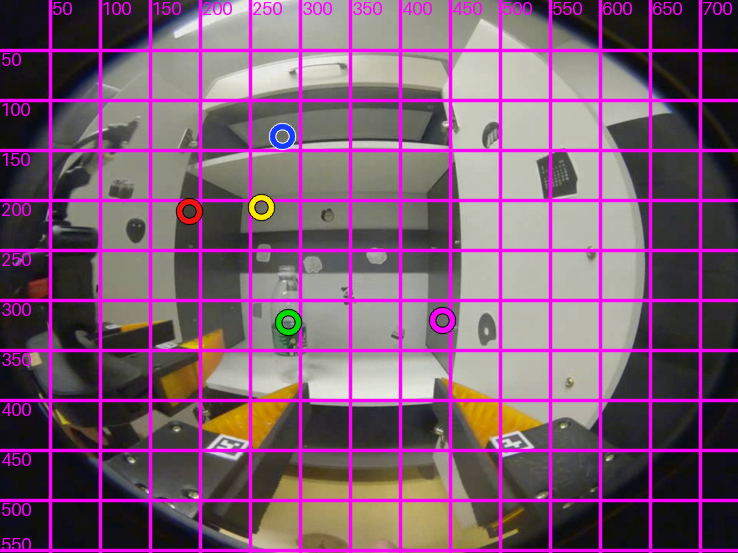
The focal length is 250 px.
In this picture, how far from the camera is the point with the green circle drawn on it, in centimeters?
approx. 40.2 centimetres
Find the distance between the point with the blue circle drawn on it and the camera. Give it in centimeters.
approx. 51.4 centimetres
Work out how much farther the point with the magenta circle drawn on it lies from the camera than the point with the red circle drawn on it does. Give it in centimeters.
approx. 12.6 centimetres
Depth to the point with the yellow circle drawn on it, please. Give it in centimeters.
approx. 58.2 centimetres
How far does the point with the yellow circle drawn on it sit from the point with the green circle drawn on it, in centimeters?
approx. 37.7 centimetres
